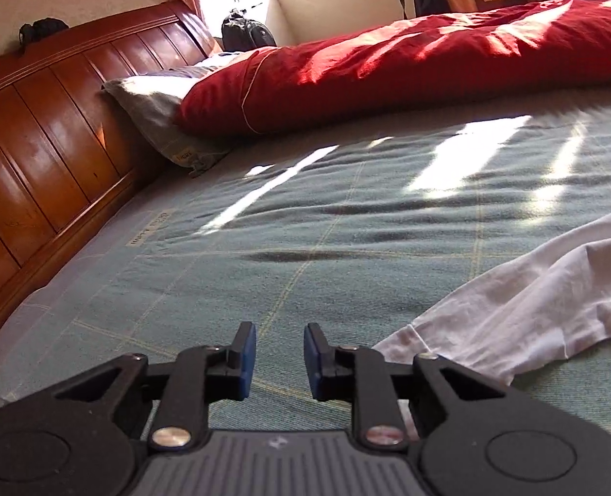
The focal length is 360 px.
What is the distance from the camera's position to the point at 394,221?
1.191ft

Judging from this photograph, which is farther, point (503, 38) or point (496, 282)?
point (503, 38)

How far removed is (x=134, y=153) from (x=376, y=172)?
73.1cm

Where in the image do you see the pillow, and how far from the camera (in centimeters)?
[151,103], 84.3 centimeters

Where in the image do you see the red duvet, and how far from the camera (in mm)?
(428, 59), 563 mm

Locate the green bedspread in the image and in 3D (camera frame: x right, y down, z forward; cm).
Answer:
(330, 229), at (2.7, -2.0, 39.0)

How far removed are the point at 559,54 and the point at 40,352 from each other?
3.115 ft

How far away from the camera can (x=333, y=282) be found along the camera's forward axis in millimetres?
314

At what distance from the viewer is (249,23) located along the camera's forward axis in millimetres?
1505

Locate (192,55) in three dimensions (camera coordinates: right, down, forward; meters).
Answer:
(-0.403, -0.709, 1.151)

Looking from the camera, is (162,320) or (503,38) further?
(503,38)

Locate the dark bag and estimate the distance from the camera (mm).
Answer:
[246, 32], 1448 mm

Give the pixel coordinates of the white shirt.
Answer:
[539, 297]

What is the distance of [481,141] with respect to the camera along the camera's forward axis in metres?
0.438

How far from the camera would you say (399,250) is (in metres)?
0.319

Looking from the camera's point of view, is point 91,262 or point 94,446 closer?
point 94,446

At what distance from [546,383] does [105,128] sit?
1.022 meters

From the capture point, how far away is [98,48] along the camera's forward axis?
0.824 meters

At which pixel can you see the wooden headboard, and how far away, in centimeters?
(20, 132), 61.8 centimeters

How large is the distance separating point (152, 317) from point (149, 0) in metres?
1.294

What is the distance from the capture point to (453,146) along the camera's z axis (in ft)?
1.493

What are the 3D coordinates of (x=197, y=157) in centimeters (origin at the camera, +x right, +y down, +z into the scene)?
(-26.0, -22.2, 83.8)

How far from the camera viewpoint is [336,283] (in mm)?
311
